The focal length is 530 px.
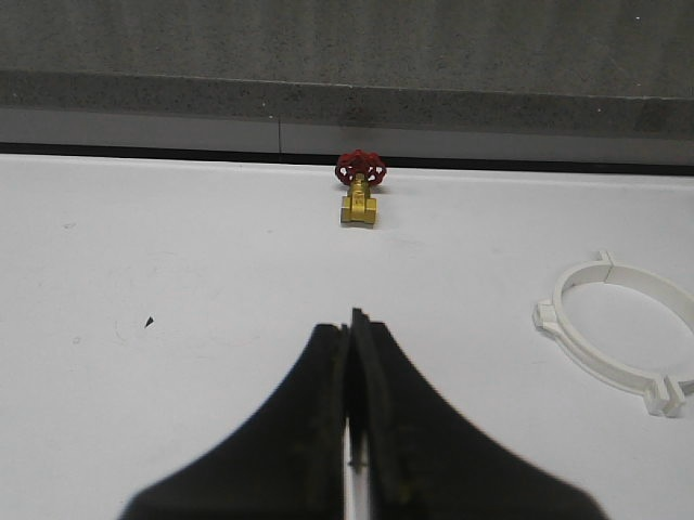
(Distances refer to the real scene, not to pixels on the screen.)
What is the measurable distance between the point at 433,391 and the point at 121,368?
1.133 feet

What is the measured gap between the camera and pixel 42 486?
31.4 centimetres

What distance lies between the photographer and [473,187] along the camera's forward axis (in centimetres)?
57.4

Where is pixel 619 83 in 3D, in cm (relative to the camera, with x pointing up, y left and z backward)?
(15.5, -27.7, -54.6)

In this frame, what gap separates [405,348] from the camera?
1.328 ft

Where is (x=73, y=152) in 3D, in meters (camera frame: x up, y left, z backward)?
(0.092, 0.300, -0.586)

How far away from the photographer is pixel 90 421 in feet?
1.137

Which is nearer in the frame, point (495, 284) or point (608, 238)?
point (495, 284)

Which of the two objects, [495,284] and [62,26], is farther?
[62,26]

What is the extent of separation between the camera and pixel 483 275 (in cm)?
47.0

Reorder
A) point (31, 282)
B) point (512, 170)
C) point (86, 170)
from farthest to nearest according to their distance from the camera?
point (512, 170)
point (86, 170)
point (31, 282)

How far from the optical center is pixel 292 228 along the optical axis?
0.507 meters

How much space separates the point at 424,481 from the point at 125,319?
39.7 centimetres

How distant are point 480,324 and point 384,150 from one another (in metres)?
0.244

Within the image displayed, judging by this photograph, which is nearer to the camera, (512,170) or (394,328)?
(394,328)

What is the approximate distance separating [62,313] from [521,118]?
0.456 metres

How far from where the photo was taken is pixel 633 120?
1.788ft

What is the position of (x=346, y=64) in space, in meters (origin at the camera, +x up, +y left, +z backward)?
(0.181, 0.002, -0.563)

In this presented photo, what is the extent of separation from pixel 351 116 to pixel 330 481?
0.510m

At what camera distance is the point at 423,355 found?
1.315 feet

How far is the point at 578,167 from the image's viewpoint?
1.985ft

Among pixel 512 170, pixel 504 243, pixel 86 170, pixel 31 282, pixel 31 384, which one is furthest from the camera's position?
pixel 512 170

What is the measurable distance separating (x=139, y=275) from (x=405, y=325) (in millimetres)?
225
